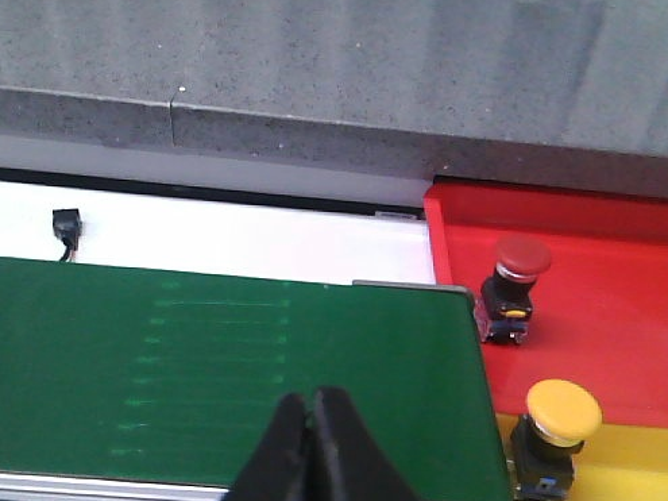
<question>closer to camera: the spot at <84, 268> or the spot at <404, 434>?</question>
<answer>the spot at <404, 434></answer>
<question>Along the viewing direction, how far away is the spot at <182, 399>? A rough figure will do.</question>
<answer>~0.34 metres</answer>
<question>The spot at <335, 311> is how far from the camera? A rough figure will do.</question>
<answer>~0.40 metres</answer>
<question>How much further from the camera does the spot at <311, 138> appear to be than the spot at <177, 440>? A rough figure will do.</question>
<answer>~0.22 metres</answer>
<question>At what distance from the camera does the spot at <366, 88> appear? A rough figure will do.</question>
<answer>~0.59 metres</answer>
